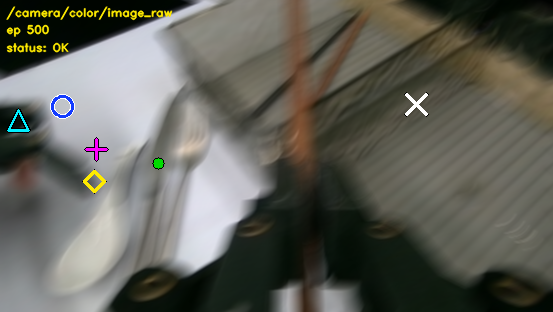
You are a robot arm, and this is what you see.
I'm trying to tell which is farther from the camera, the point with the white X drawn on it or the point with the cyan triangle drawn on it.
the point with the white X drawn on it
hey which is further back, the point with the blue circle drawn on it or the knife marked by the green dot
the point with the blue circle drawn on it
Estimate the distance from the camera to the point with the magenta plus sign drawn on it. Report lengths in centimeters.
approximately 28.3 centimetres
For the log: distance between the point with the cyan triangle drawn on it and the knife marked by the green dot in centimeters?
approximately 10.2 centimetres
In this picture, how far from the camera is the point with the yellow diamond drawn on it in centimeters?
approximately 26.3 centimetres
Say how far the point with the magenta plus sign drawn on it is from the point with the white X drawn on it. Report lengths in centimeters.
approximately 29.5 centimetres
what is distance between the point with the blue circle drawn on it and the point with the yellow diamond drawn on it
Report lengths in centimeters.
approximately 11.7 centimetres
